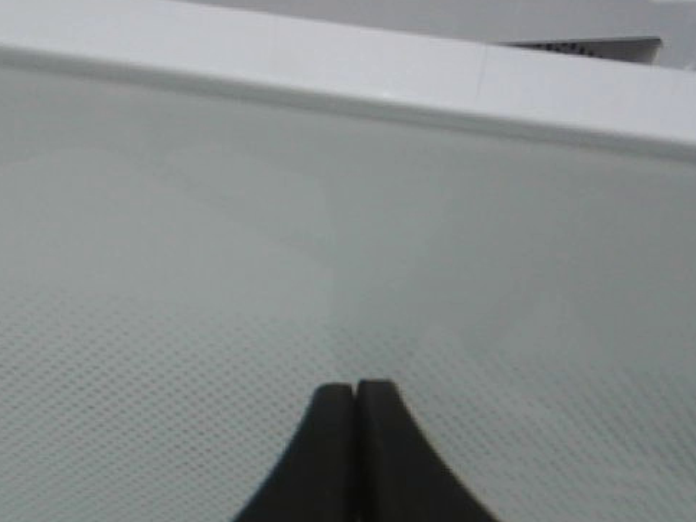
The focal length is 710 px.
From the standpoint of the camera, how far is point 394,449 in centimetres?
9.3

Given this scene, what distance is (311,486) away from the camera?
3.36 inches

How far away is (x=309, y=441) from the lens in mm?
96

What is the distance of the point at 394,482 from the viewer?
86 millimetres

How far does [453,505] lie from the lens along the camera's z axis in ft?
0.264

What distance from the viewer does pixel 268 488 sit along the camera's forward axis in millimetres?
86

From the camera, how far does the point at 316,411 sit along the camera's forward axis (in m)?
0.105

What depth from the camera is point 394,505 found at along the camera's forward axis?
0.081 metres
